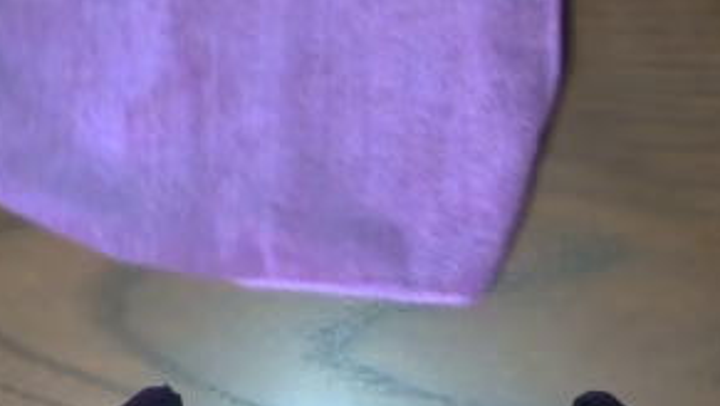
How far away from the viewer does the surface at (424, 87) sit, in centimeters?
27.4 centimeters

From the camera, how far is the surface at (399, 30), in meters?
0.278 meters

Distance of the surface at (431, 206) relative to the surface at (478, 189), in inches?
0.7 inches

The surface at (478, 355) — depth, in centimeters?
27.3 centimeters

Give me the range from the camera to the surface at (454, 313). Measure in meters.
0.276 meters

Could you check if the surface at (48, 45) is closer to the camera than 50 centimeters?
Yes

